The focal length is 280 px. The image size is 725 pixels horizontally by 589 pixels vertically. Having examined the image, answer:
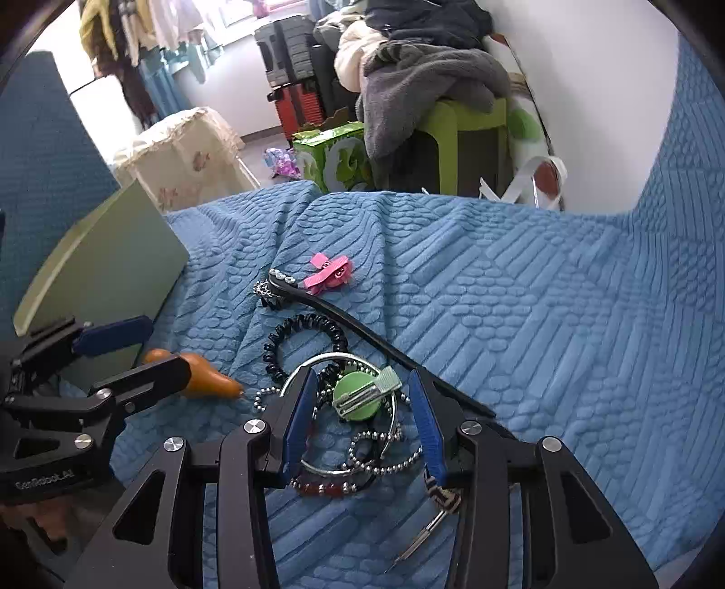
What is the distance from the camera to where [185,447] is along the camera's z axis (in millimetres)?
61

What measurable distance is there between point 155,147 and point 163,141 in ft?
0.112

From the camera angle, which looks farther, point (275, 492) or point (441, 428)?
point (275, 492)

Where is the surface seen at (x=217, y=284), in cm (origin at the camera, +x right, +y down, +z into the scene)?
(-12.5, -1.6, 22.1)

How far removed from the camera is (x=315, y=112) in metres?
1.195

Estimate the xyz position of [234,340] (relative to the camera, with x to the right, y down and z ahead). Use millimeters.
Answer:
(-89, 27, 181)

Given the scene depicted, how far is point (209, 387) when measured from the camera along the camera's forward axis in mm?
143

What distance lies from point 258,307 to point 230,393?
0.236 feet

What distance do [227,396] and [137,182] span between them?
0.680ft

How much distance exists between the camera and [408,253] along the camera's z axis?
0.206 metres

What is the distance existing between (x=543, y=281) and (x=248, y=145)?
2285mm

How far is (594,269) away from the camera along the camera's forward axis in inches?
6.79

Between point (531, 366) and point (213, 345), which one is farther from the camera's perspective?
point (213, 345)

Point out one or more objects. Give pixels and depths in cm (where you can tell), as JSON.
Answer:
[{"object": "small pin", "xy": [421, 539]}, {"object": "green round clip", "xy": [362, 394], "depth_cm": 12.8}, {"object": "silver bangle", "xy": [316, 360]}, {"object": "pink bow clip", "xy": [328, 274], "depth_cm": 18.6}, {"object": "black headband", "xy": [362, 326], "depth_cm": 16.5}, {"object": "blue quilted sofa seat", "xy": [521, 317], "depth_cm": 16.0}]

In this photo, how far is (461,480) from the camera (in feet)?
0.206

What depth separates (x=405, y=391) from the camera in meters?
0.144

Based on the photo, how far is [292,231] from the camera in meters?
0.236

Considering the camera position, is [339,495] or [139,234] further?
[139,234]
